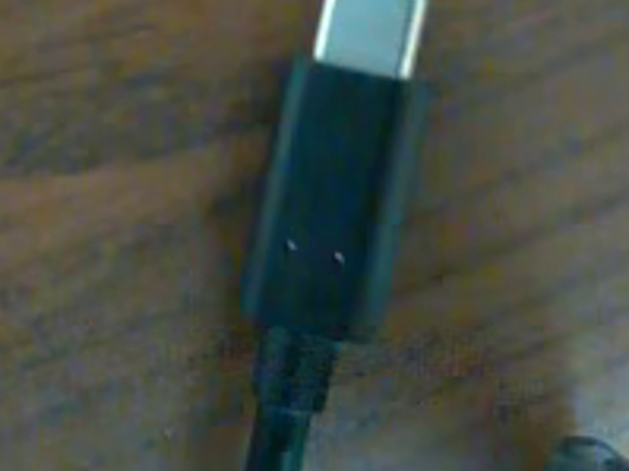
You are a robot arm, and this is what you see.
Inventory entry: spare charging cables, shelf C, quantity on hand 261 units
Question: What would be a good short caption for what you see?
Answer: Cable plug on a wooden surface

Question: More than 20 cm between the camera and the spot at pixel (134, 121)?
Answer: no

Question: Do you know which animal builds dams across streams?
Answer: The beaver

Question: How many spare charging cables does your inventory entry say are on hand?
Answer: 261 units

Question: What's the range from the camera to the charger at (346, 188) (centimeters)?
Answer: 8.8

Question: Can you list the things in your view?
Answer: I see a dark cable with a metal-tipped plug, a brown wood-grain surface, and part of a dark object in the bottom right corner.

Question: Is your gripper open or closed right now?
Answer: I can't tell from this view

